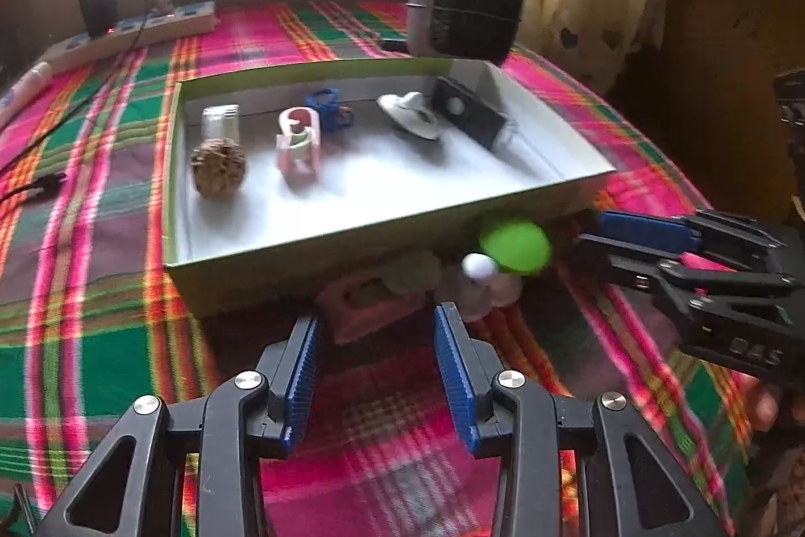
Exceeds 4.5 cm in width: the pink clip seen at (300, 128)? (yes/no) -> no
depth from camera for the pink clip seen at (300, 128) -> 7.7 in
